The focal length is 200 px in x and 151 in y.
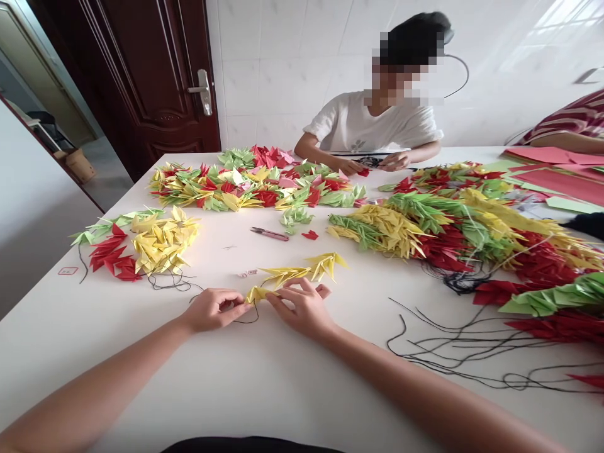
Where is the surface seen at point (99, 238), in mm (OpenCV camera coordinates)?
(-536, 43, 396)

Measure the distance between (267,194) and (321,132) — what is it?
1.941ft

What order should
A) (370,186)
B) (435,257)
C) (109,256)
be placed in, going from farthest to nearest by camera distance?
(370,186)
(435,257)
(109,256)

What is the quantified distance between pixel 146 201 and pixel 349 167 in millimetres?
752

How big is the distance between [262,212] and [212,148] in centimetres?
154.0

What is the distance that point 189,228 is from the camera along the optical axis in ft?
1.505

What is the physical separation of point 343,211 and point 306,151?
1.702 ft

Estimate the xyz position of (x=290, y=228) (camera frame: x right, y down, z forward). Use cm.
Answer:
(-3.3, 0.6, 53.9)

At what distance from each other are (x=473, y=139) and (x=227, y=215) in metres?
2.383

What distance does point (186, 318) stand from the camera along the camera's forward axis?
0.267 meters

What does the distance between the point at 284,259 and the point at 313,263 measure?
62 millimetres

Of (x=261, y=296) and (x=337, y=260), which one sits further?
(x=337, y=260)

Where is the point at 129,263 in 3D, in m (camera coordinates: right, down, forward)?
(-0.368, 0.108, 0.342)

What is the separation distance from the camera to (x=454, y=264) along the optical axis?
0.522m

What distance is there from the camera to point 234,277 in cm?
39.7

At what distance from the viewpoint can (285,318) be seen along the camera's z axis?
32.6 cm

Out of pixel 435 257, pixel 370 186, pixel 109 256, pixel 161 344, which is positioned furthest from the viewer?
pixel 370 186

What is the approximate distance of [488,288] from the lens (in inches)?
20.32

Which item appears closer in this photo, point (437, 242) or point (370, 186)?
point (437, 242)

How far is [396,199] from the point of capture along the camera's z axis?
57.5cm

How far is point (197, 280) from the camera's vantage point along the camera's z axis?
0.371m

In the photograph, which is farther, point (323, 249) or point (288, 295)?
point (323, 249)

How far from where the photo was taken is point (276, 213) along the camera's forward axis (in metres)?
0.599
